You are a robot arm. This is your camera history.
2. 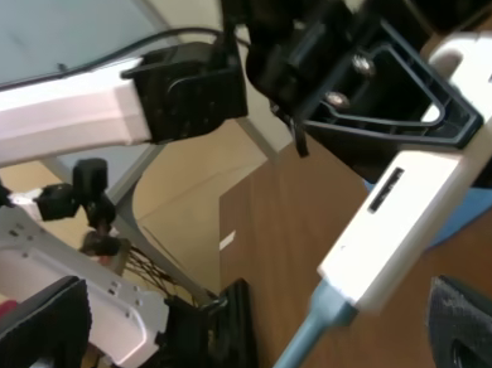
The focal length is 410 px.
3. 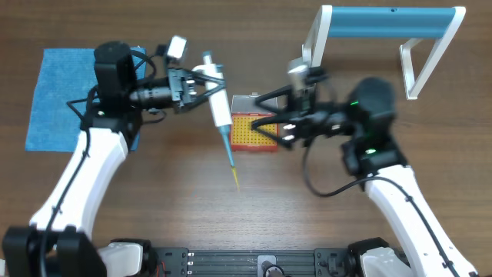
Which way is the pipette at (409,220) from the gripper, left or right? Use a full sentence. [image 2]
Relative to the end effector, the pipette at (409,220) falls on the right.
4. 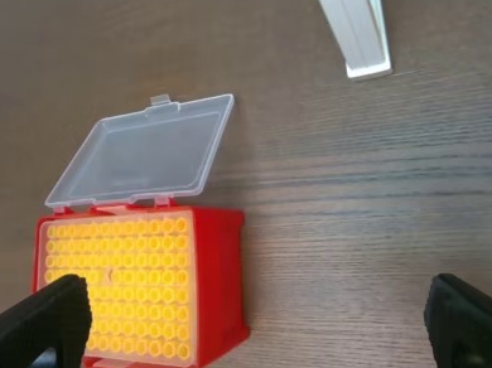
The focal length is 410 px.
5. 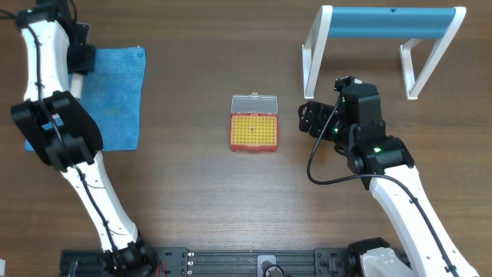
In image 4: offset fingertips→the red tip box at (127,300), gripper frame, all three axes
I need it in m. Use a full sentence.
For the jaws to reach the red tip box at (127,300), they need to travel 0.074 m to the left, 0.109 m down and 0.090 m forward.
